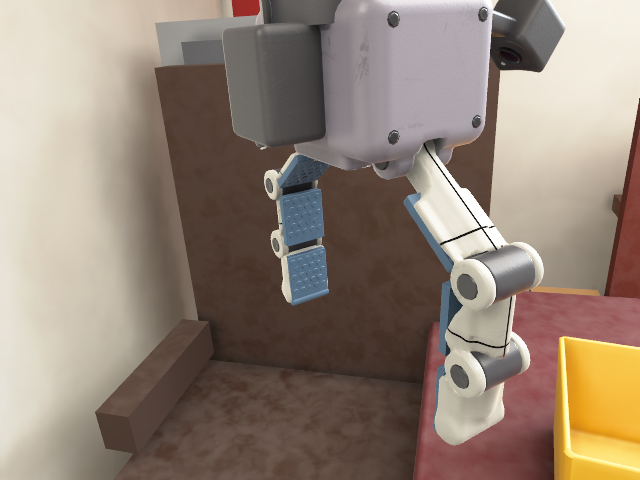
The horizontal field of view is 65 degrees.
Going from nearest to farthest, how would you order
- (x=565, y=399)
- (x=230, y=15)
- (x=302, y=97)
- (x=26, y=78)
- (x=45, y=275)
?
(x=302, y=97)
(x=565, y=399)
(x=26, y=78)
(x=45, y=275)
(x=230, y=15)

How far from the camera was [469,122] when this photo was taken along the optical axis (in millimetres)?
163

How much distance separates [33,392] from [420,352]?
0.925m

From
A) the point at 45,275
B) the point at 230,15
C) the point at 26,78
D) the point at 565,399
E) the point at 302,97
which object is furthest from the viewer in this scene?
the point at 230,15

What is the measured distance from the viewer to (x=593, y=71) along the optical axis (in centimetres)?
176.0

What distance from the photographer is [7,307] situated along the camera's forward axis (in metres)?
1.092

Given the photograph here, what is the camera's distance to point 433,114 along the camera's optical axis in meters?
0.154

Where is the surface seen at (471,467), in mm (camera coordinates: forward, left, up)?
(816, -245, -368)

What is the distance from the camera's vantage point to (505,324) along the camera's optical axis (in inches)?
5.92

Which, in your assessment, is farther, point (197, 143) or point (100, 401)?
point (100, 401)

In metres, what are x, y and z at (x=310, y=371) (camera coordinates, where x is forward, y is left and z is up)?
(1.376, 0.026, -0.359)

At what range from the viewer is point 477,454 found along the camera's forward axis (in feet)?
2.756

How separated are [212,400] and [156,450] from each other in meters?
0.187

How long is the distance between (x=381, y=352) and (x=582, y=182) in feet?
3.788

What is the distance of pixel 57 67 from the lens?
119.8 cm

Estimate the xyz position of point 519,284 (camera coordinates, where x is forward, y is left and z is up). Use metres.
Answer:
(0.145, -0.057, -0.013)

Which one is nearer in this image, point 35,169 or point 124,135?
point 35,169

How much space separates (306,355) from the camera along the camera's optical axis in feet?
4.461

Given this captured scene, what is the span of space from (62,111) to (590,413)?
50.71 inches

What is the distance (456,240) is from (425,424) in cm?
84.3

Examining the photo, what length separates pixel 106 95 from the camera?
136.9cm

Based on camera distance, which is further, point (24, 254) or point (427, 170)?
point (24, 254)

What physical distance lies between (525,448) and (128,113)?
1307 mm
